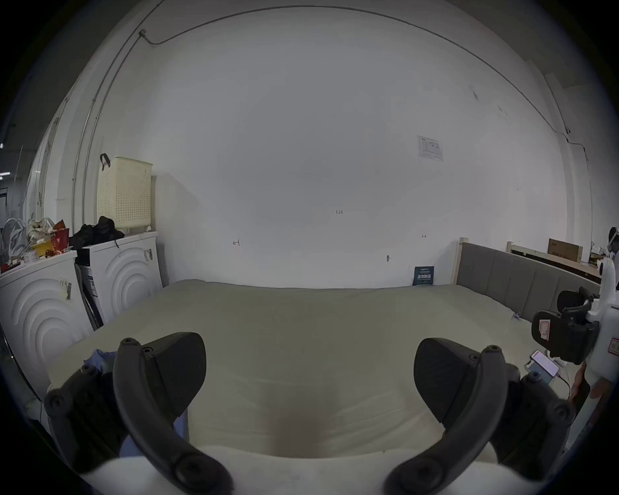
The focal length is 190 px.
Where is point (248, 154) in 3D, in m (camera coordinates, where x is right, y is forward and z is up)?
(-0.378, 1.034, 0.579)

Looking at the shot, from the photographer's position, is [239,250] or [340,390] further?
[239,250]

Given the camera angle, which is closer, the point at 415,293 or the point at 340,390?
the point at 340,390

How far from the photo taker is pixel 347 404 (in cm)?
33.3

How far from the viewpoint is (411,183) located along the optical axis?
3.491 ft

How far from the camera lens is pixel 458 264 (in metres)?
1.066

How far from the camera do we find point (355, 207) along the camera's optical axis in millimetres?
1091

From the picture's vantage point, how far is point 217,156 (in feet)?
3.386

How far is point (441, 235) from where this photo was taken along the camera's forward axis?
3.666 feet

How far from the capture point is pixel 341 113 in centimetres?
98.6

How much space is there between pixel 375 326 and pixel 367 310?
140mm

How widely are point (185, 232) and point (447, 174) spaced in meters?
1.905

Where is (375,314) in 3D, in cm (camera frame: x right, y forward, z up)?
(30.0, 77.8, -30.3)

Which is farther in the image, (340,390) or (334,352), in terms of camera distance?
(334,352)

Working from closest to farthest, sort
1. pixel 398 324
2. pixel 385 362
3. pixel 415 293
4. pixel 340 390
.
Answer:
1. pixel 340 390
2. pixel 385 362
3. pixel 398 324
4. pixel 415 293

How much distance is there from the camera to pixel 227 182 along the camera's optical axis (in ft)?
3.490

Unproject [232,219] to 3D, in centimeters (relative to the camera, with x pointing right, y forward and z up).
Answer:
(-48.4, 110.3, 17.3)

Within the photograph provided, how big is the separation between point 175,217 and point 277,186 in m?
0.767

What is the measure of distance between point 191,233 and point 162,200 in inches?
14.84

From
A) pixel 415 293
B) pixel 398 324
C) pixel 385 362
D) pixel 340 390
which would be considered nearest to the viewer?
pixel 340 390

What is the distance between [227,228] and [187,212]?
0.332 metres

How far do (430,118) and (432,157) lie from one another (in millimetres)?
325

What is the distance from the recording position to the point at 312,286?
1168 mm
